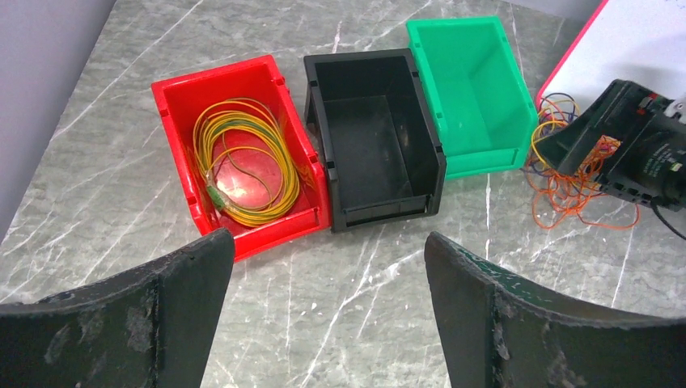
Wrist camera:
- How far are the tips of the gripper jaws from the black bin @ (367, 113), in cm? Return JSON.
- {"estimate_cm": 31.7}
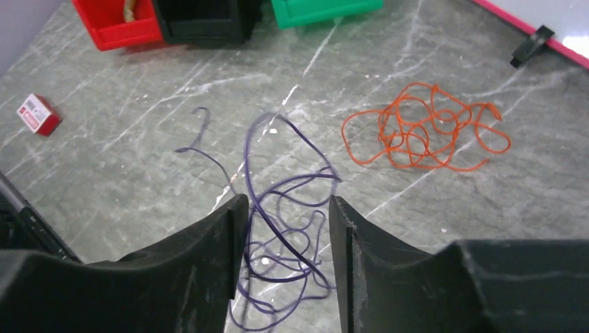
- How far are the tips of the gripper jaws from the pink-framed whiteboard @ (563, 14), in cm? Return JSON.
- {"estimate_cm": 30.1}
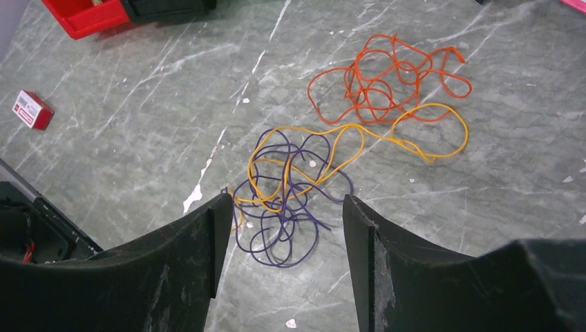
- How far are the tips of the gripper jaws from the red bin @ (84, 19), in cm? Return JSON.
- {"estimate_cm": 44.9}
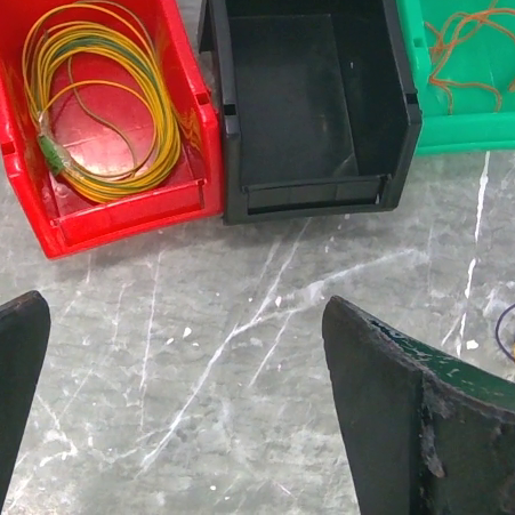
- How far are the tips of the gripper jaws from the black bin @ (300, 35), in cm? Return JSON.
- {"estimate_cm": 30.9}
